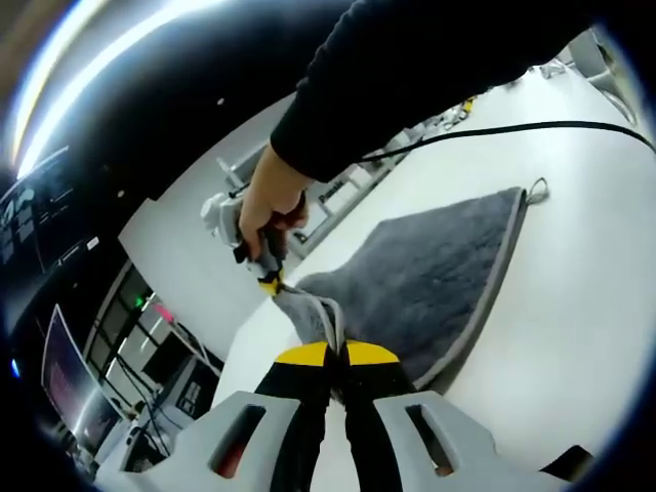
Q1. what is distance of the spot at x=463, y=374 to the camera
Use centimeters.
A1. Roughly 10.9 cm from the viewpoint.

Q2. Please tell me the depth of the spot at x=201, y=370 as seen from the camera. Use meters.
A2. 1.802 m.

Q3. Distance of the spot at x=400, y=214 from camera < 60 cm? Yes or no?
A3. yes

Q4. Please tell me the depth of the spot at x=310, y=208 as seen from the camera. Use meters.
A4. I'd say 2.451 m.

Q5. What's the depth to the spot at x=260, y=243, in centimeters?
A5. That's 30.9 cm.

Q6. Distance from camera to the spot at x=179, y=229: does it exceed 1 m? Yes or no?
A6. yes

